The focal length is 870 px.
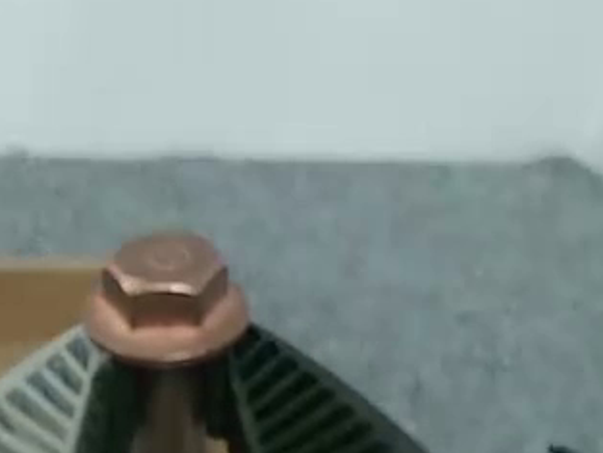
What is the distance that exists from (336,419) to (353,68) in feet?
1.70

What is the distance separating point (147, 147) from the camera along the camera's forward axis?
561 mm

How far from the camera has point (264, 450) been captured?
96 millimetres

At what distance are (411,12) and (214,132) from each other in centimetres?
15.7

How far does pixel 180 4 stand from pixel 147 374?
42.5 centimetres

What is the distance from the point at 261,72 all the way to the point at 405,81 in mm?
121

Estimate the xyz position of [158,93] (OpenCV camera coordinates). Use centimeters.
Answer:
(-9.0, -8.4, 53.9)

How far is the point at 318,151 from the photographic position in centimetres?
63.6

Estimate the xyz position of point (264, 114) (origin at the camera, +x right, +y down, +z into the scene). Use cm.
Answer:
(-2.5, -7.6, 58.9)

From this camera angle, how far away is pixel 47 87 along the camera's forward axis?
50.0 centimetres

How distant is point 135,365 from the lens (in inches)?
4.33

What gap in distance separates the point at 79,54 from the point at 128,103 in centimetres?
4.8

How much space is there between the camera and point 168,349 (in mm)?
108

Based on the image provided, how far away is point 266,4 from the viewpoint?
534mm

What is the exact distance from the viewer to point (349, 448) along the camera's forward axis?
9.5cm

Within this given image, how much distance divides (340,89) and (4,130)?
0.758 ft

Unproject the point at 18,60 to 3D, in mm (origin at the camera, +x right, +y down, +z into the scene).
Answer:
(-160, -94, 481)

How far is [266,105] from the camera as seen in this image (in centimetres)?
58.5
